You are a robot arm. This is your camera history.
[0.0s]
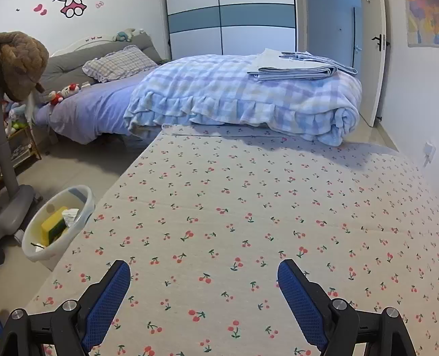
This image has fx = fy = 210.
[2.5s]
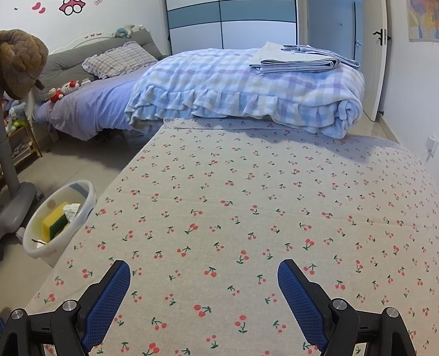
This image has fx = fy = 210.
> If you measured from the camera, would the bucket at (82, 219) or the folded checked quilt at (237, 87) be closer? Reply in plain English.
Of the bucket at (82, 219) and the folded checked quilt at (237, 87), the camera is closer to the bucket.
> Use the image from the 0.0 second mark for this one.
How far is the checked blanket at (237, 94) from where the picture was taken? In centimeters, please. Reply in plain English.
The checked blanket at (237, 94) sits 47.7 centimeters from the camera.
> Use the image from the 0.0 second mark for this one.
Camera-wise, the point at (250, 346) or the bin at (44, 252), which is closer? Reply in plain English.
Between the point at (250, 346) and the bin at (44, 252), the one more in the foreground is the point at (250, 346).
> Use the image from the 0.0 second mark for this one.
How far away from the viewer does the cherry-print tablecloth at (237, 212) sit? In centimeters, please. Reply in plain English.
Looking through the camera, the cherry-print tablecloth at (237, 212) is about 30.3 centimeters away.
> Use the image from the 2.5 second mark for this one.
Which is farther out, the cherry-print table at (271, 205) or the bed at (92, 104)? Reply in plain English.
Between the cherry-print table at (271, 205) and the bed at (92, 104), the greater distance from the camera belongs to the bed.
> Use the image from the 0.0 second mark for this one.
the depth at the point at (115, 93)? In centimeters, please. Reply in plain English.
Seen from the camera, the point at (115, 93) lies at a depth of 79.7 centimeters.
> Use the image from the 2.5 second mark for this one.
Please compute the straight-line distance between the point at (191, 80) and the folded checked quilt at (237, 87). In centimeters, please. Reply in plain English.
The distance from the point at (191, 80) to the folded checked quilt at (237, 87) is 14.7 centimeters.
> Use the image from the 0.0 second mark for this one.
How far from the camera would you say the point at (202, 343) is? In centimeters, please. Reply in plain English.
In camera coordinates, the point at (202, 343) has a depth of 15.2 centimeters.
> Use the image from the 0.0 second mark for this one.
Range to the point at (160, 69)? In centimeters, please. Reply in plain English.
The camera depth at the point at (160, 69) is 61.3 centimeters.
